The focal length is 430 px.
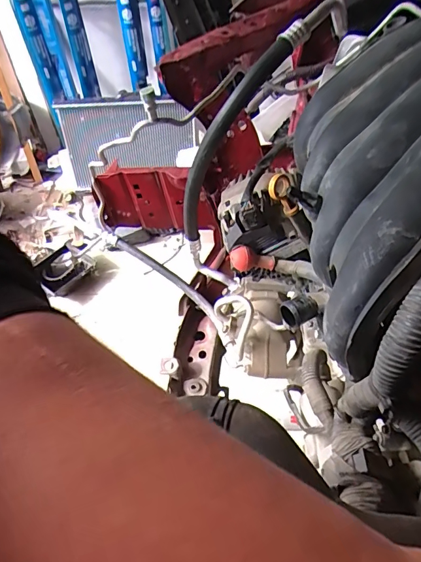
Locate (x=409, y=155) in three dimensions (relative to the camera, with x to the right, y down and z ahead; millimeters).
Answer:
(157, -99, 343)

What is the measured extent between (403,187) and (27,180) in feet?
7.035

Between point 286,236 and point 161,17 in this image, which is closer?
point 286,236

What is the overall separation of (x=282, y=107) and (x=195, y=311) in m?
0.448

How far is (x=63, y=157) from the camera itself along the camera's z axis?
6.775ft

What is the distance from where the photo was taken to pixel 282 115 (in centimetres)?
87.0

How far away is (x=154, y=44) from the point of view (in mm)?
2041

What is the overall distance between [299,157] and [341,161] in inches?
4.34

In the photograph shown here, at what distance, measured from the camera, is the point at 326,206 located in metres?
0.364

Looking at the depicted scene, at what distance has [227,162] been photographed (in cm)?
72.2

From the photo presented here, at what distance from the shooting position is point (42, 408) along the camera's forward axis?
10.9 centimetres

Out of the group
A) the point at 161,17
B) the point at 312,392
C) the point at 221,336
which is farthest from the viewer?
the point at 161,17

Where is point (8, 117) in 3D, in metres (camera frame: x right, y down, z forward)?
(-0.920, -0.744, 1.983)

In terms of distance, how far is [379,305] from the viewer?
0.936ft

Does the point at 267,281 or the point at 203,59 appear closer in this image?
the point at 203,59

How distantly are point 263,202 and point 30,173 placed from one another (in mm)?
1861

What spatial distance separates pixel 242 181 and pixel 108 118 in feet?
5.064

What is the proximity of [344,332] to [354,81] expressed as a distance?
288 millimetres

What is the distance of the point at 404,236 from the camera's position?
0.292 m

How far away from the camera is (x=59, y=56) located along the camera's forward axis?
5.914 ft

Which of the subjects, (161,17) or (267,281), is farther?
(161,17)

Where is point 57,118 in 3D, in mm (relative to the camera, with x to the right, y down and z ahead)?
(-662, -704, 1885)

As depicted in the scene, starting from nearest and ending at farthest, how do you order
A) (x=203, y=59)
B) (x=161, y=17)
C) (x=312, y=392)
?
(x=312, y=392), (x=203, y=59), (x=161, y=17)
